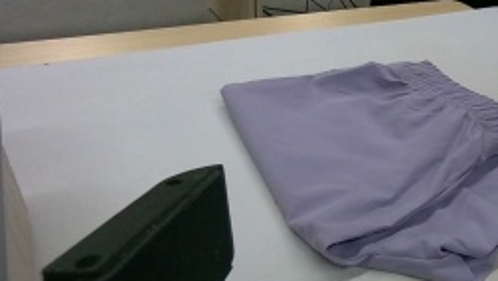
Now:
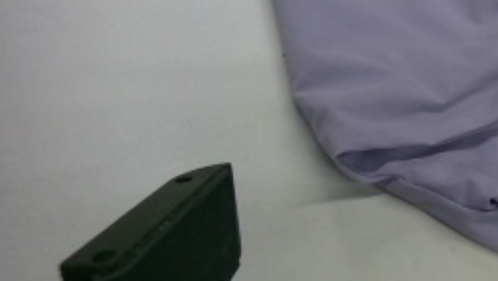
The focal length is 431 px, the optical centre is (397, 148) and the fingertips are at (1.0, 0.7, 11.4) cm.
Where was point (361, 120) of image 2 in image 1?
[337, 223]
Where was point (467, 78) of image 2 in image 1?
[403, 176]
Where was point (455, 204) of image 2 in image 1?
[418, 260]
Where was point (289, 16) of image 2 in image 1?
[272, 175]
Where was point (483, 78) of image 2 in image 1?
[414, 172]
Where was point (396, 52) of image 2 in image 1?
[350, 175]
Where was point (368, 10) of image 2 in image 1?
[324, 155]
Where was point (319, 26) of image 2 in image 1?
[294, 175]
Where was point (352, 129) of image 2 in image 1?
[332, 230]
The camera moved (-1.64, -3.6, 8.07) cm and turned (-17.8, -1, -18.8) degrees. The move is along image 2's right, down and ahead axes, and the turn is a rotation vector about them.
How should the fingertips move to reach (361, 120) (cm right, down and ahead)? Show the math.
Same point in image 1: (337, 223)
Lens distortion: small
With the camera's turn undone = (337, 223) rotated by (17.8, 1, 18.8) degrees = (345, 68)
Shift in y = 68 − 120 = -52 px
Pixels from centre = 68 − 148 = -80 px
Depth = (focal length × move down − pixels from centre × move ahead) ÷ shift = (431 × (-3.6) − (-80) × 8.07) ÷ (-52) = (-1551.6 − (-645.6)) ÷ (-52) = -906 ÷ (-52) = 17.4 cm
Right of the camera = (x − centre x) × depth ÷ focal length = (361 − 397) × 17.4 ÷ 431 = -1.5 cm
Down from the camera = (y − centre y) × depth ÷ focal length = (120 − 148) × 17.4 ÷ 431 = -1.1 cm
From the fingertips = (right, down, depth) − fingertips = (-1.5, -1.1, 17.4) − (1.0, 0.7, 11.4) = (-2.5, -1.8, 6.0) cm
Between the fingers? no
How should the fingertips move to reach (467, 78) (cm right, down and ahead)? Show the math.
Same point in image 1: (403, 176)
Lens distortion: small
With the camera's turn undone = (403, 176) rotated by (17.8, 1, 18.8) degrees = (423, 44)
Shift in x = 423 − 467 = -44 px
Pixels from centre = 423 − 397 = 26 px
Depth = (focal length × move right − pixels from centre × move ahead) ÷ shift = (431 × (-1.64) − 26 × 8.07) ÷ (-44) = (-706.84 − 209.82) ÷ (-44) = -916.66 ÷ (-44) = 20.8 cm
Right of the camera = (x − centre x) × depth ÷ focal length = (467 − 397) × 20.8 ÷ 431 = 3.4 cm
Down from the camera = (y − centre y) × depth ÷ focal length = (78 − 148) × 20.8 ÷ 431 = -3.4 cm
From the fingertips = (right, down, depth) − fingertips = (3.4, -3.4, 20.8) − (1.0, 0.7, 11.4) = (2.4, -4.1, 9.4) cm
Between the fingers? no
